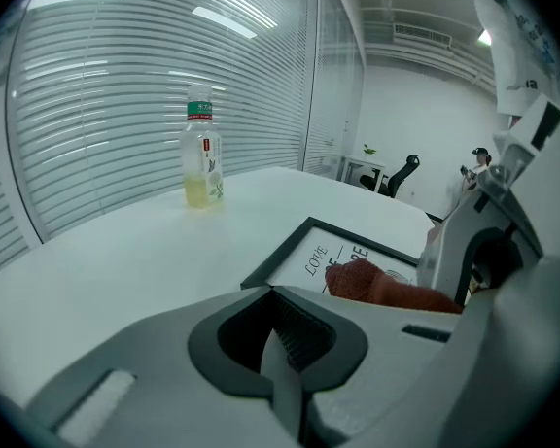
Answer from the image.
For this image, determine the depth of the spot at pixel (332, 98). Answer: around 0.880m
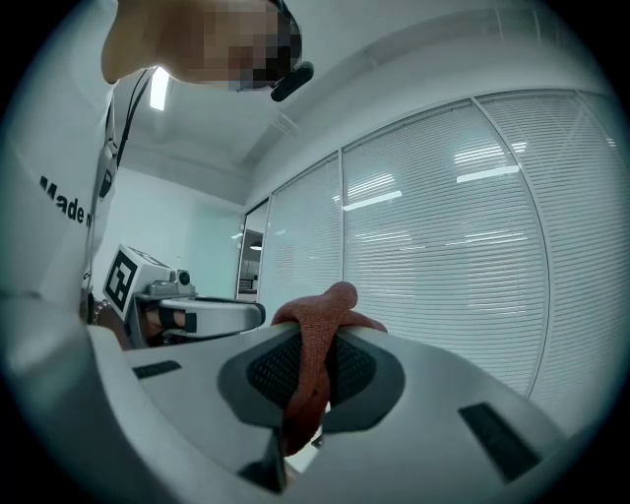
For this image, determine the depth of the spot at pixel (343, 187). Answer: around 1.037m
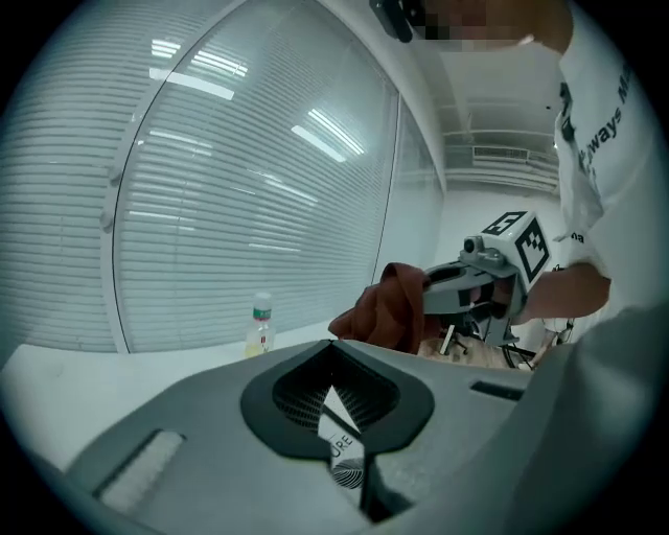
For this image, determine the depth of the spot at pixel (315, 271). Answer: around 0.643m
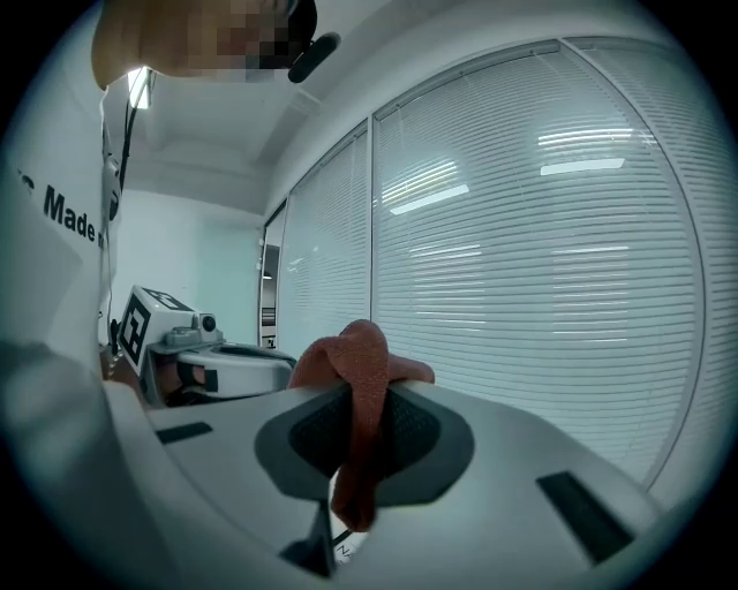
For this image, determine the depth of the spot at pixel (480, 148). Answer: around 0.417m
